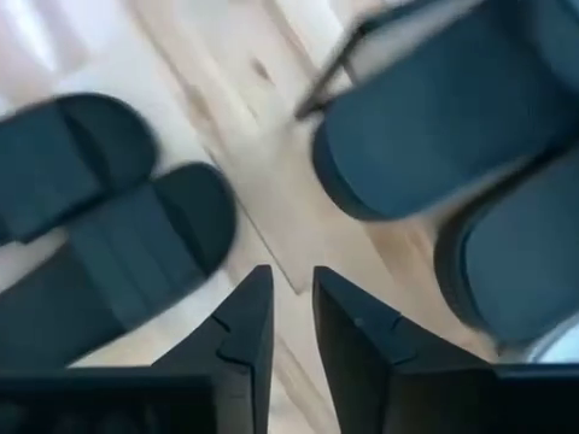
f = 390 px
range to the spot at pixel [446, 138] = 21.0 centimeters
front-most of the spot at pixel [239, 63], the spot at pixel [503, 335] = the spot at pixel [503, 335]
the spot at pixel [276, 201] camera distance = 37.4 centimeters
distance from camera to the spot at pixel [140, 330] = 34.9 centimeters
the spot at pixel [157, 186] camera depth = 33.0 centimeters
